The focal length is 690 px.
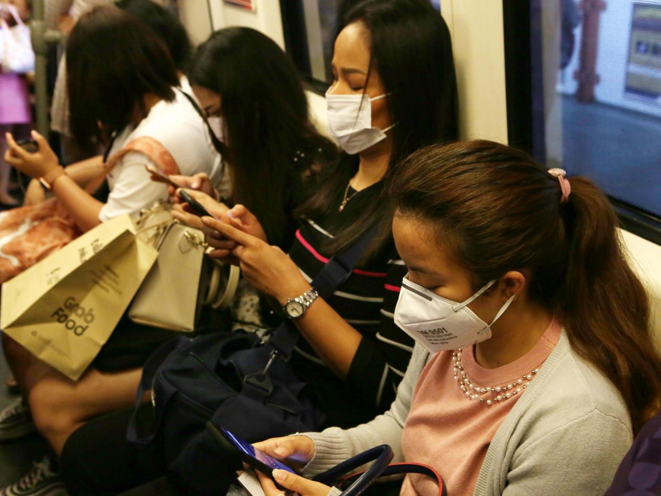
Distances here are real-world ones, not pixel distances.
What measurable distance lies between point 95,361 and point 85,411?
15cm

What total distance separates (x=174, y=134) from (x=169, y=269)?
622 millimetres

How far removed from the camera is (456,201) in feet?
3.98

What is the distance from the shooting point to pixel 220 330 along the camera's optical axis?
2.11 metres

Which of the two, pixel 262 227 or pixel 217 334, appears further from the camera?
pixel 262 227

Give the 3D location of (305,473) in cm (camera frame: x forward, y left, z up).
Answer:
(148, 5, -48)

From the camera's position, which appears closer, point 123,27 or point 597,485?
point 597,485

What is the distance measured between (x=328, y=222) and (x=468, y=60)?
0.60 metres

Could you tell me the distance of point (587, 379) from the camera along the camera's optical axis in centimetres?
114

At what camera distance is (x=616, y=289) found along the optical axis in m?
1.26

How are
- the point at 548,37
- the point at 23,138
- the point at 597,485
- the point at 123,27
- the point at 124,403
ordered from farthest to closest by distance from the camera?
the point at 23,138 → the point at 123,27 → the point at 124,403 → the point at 548,37 → the point at 597,485

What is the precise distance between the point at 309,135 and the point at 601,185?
3.21 ft

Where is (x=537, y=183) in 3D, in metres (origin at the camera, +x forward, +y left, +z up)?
(1.25, -0.37, 0.12)

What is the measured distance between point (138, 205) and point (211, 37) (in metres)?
0.62

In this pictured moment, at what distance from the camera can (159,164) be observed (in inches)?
93.7

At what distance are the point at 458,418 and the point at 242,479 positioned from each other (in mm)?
426

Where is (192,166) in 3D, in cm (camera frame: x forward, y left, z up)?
(251, 50, 29)

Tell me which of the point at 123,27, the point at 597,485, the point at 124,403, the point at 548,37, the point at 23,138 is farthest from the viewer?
the point at 23,138

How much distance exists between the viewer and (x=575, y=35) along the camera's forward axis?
1.70 metres

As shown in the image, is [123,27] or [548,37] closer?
[548,37]

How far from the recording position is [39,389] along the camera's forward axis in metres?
2.18

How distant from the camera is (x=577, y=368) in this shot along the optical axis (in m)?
1.16

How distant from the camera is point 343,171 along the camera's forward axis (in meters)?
2.05
